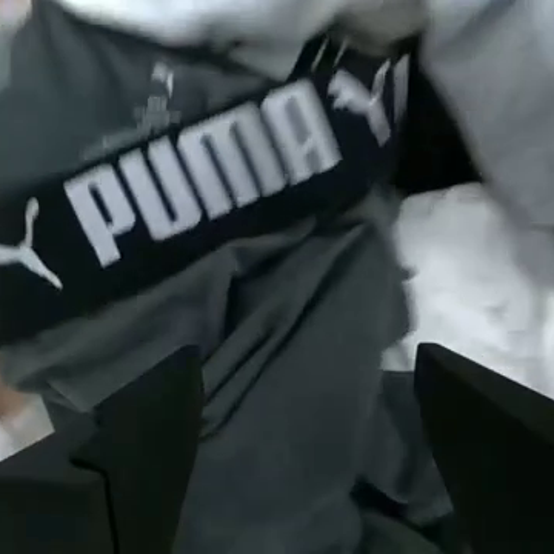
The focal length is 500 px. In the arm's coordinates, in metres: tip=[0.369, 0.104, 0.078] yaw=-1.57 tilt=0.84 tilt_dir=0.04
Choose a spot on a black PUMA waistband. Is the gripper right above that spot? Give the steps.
Black PUMA waistband: at (214, 176)
Going straight down, the gripper lands at: (311, 404)
Error right in the image ≈ -0.029 m
Error up in the image ≈ 0.068 m
Image right, in the arm's axes = (cos(yaw), sin(yaw)) = (cos(-1.57), sin(-1.57)) = (0.001, -1.000)
Image up, in the arm's axes = (-sin(yaw), cos(yaw)) = (1.000, 0.001)
Move = error right × image right + error up × image up = -0.029 × (0.001, -1.000) + 0.068 × (1.000, 0.001) = (0.068, 0.029) m
New position = tip + move = (0.369, 0.104) + (0.068, 0.029) = (0.437, 0.133) m
Length of the move = √(0.068² + 0.029²) = 0.074 m
Lined up (within 0.02 m)? 0.074 ≥ 0.02, so no
